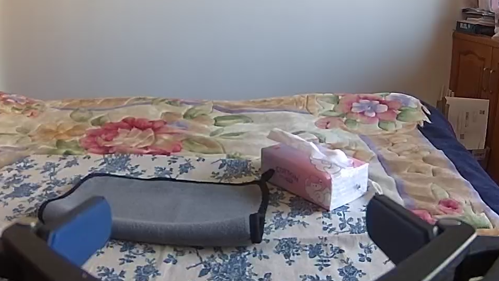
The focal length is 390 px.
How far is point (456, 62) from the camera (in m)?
1.697
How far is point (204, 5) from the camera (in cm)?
176.9
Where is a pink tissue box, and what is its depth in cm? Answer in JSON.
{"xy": [318, 181], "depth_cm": 52.5}
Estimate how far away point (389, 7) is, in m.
1.713
